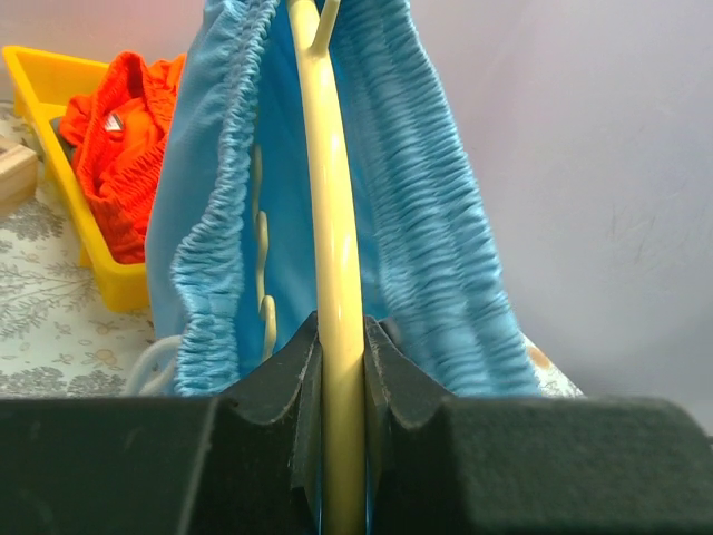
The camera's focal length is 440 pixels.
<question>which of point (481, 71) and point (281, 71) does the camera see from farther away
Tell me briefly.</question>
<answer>Point (481, 71) lies farther out.</answer>
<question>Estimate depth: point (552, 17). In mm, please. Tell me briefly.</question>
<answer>Looks like 629 millimetres.</answer>
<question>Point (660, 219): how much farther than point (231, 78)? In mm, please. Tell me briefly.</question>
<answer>Looks like 406 millimetres.</answer>
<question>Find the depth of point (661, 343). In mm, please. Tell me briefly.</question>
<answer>I'd estimate 591 millimetres.</answer>
